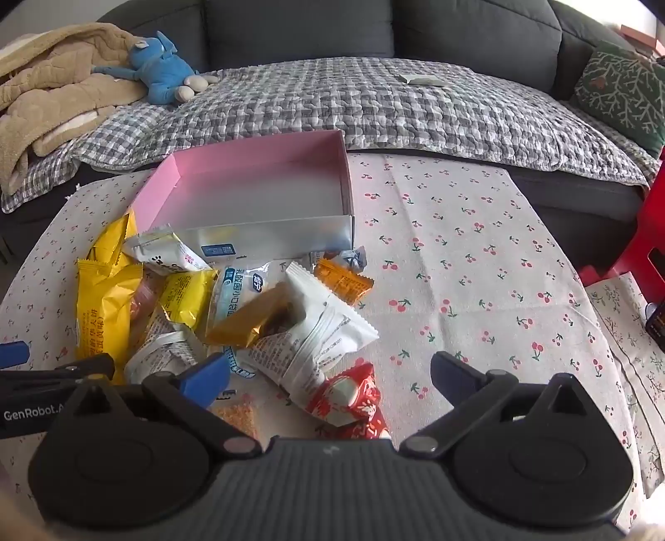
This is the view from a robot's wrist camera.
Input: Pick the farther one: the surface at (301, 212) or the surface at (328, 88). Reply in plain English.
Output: The more distant is the surface at (328, 88).
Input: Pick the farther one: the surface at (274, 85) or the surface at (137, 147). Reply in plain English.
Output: The more distant is the surface at (274, 85).
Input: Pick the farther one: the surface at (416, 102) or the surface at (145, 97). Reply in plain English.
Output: The more distant is the surface at (145, 97).
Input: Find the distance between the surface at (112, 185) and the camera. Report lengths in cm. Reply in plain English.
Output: It's about 42.5 centimetres away.
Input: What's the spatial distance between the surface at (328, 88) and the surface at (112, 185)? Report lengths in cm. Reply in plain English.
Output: Roughly 41.0 centimetres in a straight line.
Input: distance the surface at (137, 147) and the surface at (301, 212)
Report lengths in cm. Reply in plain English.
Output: Somewhere around 39.4 centimetres.
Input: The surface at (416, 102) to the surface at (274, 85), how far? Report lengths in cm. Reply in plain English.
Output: 30.6 centimetres
